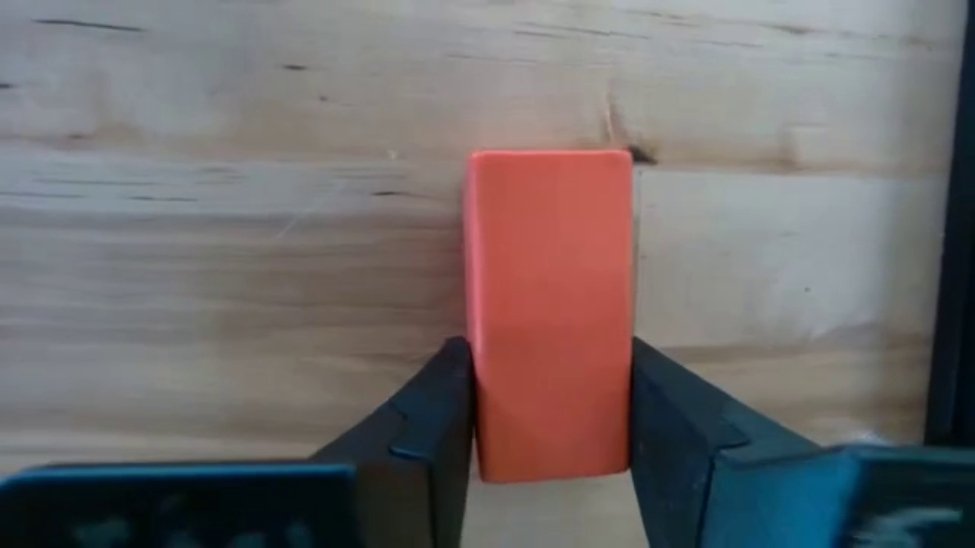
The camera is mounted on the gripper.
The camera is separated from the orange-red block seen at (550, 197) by 87 mm.
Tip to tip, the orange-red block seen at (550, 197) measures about 59 mm.
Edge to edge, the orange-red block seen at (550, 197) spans 29 mm.
